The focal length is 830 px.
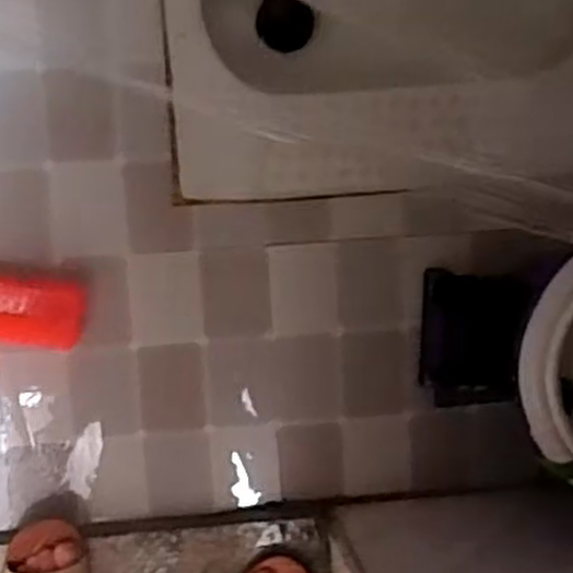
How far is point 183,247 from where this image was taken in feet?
2.91

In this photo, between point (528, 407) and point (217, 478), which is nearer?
point (528, 407)

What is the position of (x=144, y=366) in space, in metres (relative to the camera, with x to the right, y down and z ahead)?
(-0.155, 0.088, 0.893)

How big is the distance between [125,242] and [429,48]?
437 millimetres

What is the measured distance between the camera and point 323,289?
0.91m

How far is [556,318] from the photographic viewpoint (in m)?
0.71

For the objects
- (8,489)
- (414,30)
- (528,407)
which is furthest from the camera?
(414,30)

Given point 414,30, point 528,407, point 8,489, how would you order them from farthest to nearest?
point 414,30 > point 8,489 > point 528,407

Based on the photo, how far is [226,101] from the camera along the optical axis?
0.87 meters

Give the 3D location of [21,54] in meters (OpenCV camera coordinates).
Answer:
(-0.270, -0.235, 0.833)

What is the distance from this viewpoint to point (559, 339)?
714 millimetres

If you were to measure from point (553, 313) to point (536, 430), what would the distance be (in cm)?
10.4

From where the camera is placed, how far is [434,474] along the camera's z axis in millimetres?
930

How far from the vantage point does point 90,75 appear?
0.85 meters

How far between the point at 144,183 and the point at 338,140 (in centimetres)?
20.8

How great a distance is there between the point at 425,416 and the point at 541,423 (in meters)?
0.22

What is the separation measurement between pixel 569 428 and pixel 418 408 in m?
0.23

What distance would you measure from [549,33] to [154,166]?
472 mm

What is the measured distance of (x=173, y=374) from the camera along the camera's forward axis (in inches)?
35.29

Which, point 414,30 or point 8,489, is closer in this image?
point 8,489

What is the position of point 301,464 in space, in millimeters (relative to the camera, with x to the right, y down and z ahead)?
(15, 200, 933)

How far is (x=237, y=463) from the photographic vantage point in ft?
2.99

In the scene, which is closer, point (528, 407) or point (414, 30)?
point (528, 407)
